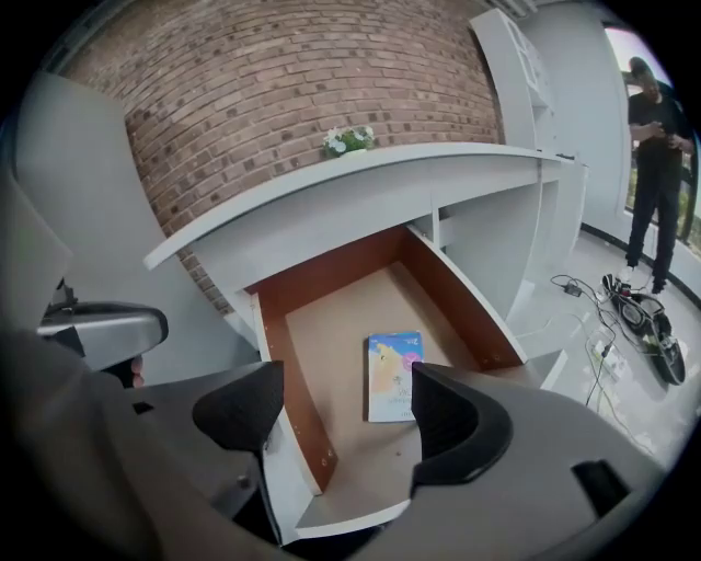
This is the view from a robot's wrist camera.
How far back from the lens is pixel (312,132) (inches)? The camera is 20.4 in from pixel (312,132).
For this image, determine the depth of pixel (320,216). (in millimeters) Close to 181 mm.
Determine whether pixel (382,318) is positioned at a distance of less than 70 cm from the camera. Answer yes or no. Yes.
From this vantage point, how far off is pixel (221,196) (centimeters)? The depth is 51.6 cm.
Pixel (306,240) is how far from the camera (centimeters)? I'd estimate 19.0 cm.
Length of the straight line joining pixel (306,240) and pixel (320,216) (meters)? Estimated: 0.033 m.
